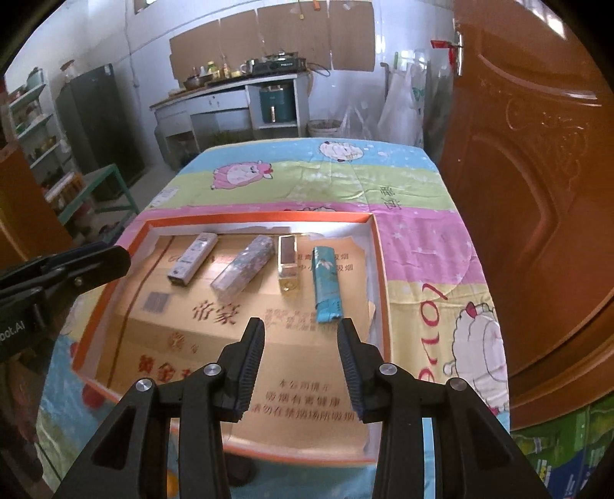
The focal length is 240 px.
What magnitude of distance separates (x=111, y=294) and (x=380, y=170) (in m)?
0.442

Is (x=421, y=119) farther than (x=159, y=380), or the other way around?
(x=421, y=119)

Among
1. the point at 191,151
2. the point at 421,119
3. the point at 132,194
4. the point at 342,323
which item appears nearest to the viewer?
the point at 342,323

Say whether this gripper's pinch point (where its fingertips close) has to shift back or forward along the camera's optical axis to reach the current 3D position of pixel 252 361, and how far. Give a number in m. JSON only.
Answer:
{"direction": "back", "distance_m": 0.039}

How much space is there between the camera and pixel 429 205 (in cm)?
29.9

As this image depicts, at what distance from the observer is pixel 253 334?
0.103 m

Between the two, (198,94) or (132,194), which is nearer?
(198,94)

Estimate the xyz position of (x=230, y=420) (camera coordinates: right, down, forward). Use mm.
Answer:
(-25, 53, 65)

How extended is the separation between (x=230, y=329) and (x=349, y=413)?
121 mm

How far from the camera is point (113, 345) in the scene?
0.186m

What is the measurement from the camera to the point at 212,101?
1.260 metres

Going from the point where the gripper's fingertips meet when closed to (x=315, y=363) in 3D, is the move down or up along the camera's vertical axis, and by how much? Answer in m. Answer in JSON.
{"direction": "down", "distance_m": 0.042}

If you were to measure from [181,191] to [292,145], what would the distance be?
248 mm

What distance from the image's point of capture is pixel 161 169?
6.914 feet

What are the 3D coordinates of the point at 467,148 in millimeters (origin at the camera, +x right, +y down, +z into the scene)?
(541, -377, 574)

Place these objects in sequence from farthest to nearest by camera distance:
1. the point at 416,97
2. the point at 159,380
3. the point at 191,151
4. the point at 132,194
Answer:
1. the point at 132,194
2. the point at 191,151
3. the point at 416,97
4. the point at 159,380

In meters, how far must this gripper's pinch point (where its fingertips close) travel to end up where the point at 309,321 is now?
0.069

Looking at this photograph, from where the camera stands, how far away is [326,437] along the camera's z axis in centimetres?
13.6

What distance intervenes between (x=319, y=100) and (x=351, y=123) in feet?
2.572

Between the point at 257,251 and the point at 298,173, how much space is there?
199 millimetres

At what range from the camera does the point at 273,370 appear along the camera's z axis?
172 mm

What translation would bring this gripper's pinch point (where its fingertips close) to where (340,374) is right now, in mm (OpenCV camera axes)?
(27, 49, 37)

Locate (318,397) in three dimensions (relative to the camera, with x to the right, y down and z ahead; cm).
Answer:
(1.2, 10.1, 15.7)

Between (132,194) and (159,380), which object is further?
(132,194)

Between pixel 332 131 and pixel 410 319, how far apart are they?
1.613 metres

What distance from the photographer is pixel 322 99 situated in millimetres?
1540

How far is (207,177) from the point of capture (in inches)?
16.05
